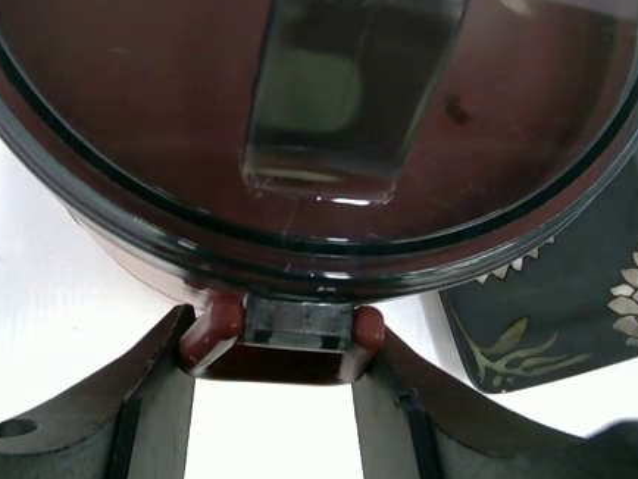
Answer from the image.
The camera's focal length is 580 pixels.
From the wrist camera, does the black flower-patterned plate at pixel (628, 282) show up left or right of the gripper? right
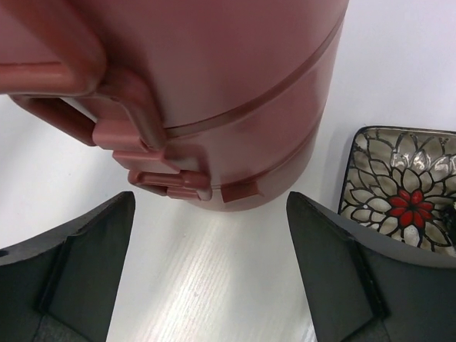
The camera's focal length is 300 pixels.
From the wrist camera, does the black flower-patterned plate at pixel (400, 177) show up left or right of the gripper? right
